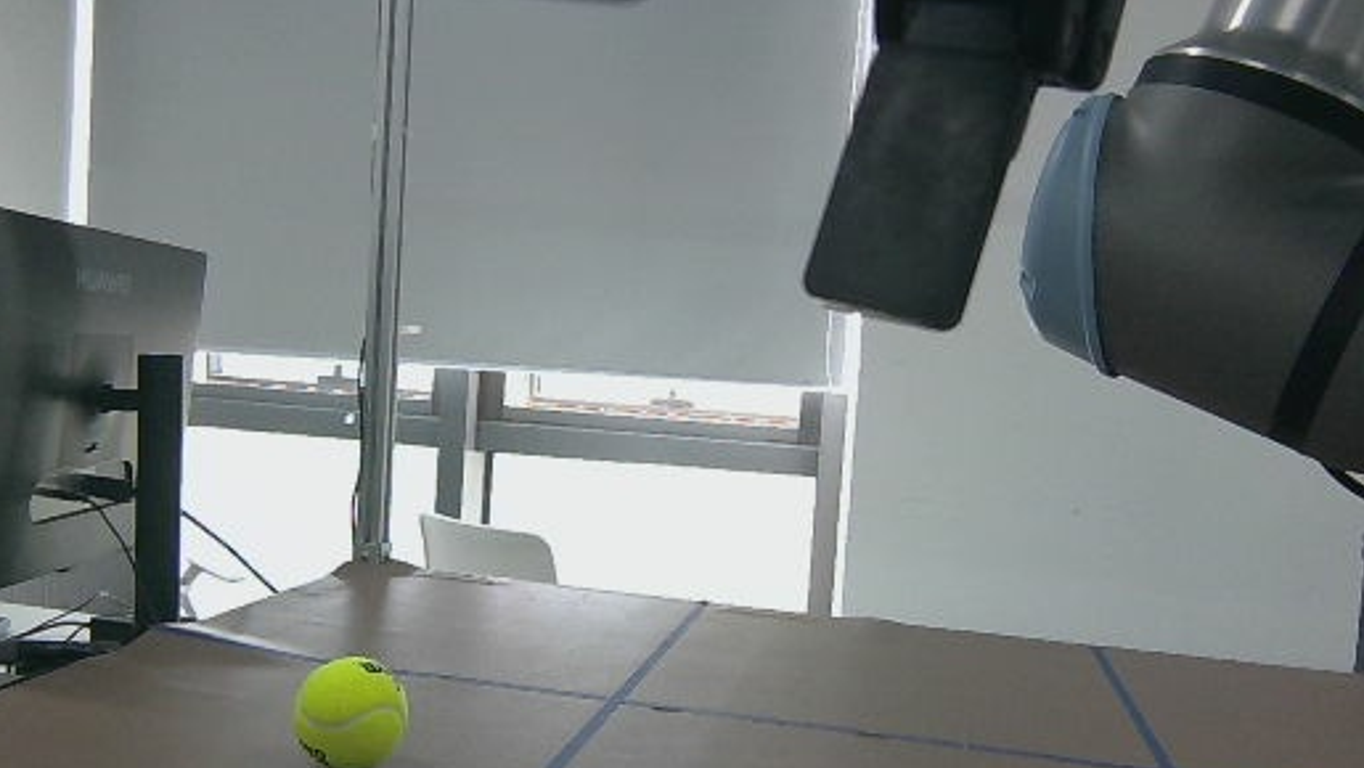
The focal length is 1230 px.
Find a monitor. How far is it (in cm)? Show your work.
Location: (43, 335)
Edges: (19, 582), (60, 221)
Size in pixels = √((60 - 19)² + (582 - 221)²) = 363 px
Actual size ≈ 31.5 cm
Distance = focal length × actual size / size in pixels = 1230 × 31.5 / 363 = 106.7 cm
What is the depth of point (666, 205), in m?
2.648
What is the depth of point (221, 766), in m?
0.744
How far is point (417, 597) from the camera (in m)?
1.230
